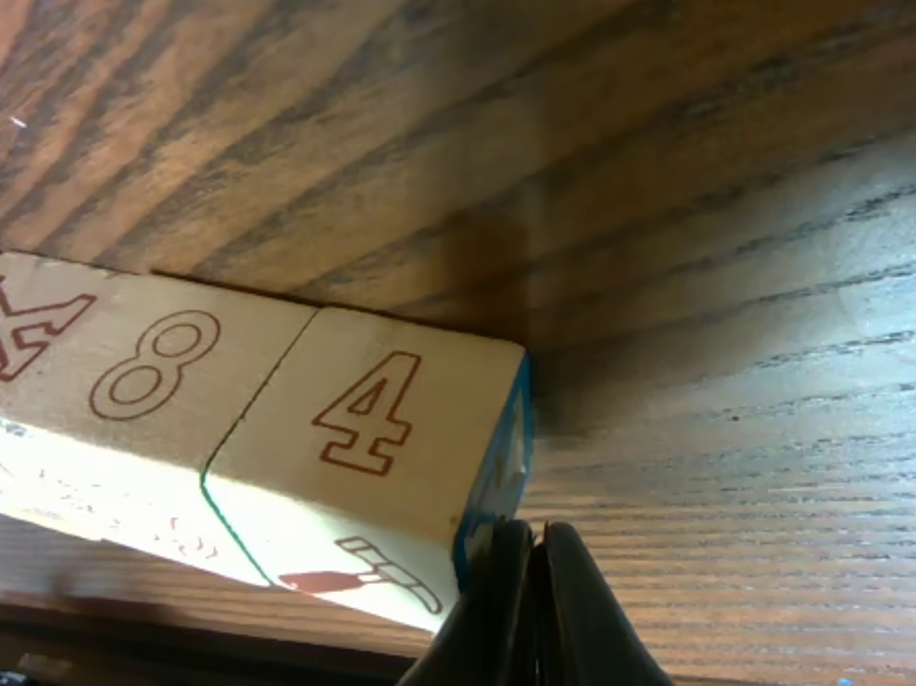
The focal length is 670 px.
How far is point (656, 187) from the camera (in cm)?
6.7
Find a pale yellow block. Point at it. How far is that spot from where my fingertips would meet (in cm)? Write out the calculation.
Where the fingertips would meet: pixel (533, 558), depth ≈ 9.5 cm
Pale yellow block: pixel (346, 467), depth ≈ 7.7 cm
Ahead = object depth - fingertip depth = 7.7 - 9.5 = -1.8 cm
Right of the fingertips ≈ -2.2 cm
Down from the fingertips ≈ -1.7 cm
Total distance = √(ahead² + right² + down²) = √((-1.8)² + (-2.2)² + (-1.7)²) = 3.3 cm
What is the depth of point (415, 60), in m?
0.064
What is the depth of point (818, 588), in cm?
11.3
